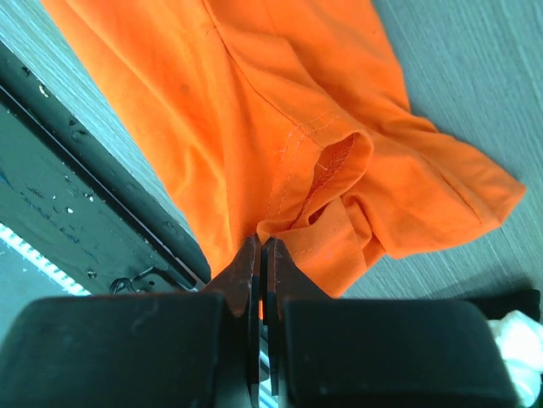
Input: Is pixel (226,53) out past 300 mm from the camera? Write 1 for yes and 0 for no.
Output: 0
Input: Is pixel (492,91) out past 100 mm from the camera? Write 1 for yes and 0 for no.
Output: 1
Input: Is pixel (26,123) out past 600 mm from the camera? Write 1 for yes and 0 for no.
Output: 0
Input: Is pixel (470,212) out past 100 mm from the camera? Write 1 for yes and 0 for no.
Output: 1
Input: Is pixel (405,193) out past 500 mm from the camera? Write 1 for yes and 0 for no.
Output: 0
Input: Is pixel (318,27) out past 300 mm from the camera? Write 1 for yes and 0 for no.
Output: 0
